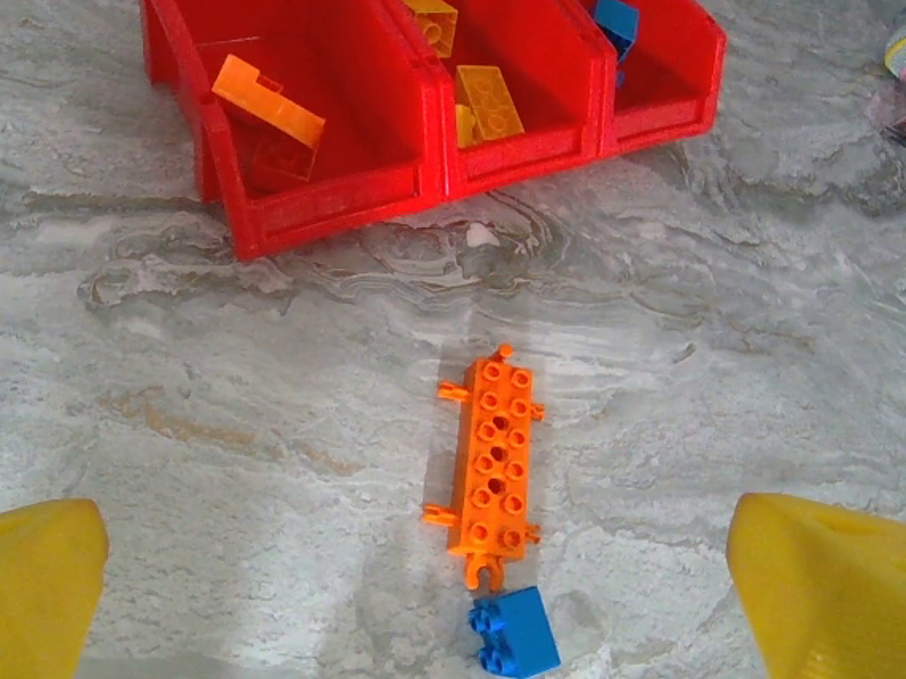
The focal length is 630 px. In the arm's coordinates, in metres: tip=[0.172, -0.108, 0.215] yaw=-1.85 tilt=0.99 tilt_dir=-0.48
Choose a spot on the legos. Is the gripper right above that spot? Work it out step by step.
Legos: pixel (493, 457)
Spot straight below the gripper: (277, 608)
Gap right in the image ≈ 0.098 m
Gap up in the image ≈ 0.069 m
Image right, in the arm's axes = (cos(yaw), sin(yaw)) = (cos(-1.85), sin(-1.85)) = (-0.276, -0.961)
Image up, in the arm's axes = (-sin(yaw), cos(yaw)) = (0.961, -0.276)
Move = gap right * image right + gap up * image up = 0.098 * (-0.276, -0.961) + 0.069 * (0.961, -0.276) = (0.039, -0.113) m
Target = tip + move = (0.172, -0.108) + (0.039, -0.113) = (0.211, -0.221) m
Length of the move = sqrt(0.039^2 + (-0.113)^2) = 0.120 m
Lined up (within 0.02 m)? 0.120 >= 0.02, so no
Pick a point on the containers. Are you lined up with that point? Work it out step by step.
Containers: pixel (318, 210)
Spot straight below the gripper: (277, 608)
Gap right in the image ≈ -0.001 m
Gap up in the image ≈ 0.181 m
Image right, in the arm's axes = (cos(yaw), sin(yaw)) = (cos(-1.85), sin(-1.85)) = (-0.276, -0.961)
Image up, in the arm's axes = (-sin(yaw), cos(yaw)) = (0.961, -0.276)
Move = gap right * image right + gap up * image up = -0.001 * (-0.276, -0.961) + 0.181 * (0.961, -0.276) = (0.174, -0.049) m
Target = tip + move = (0.172, -0.108) + (0.174, -0.049) = (0.346, -0.157) m
Length of the move = sqrt(0.174^2 + (-0.049)^2) = 0.181 m
Lined up (within 0.02 m)? 0.181 >= 0.02, so no
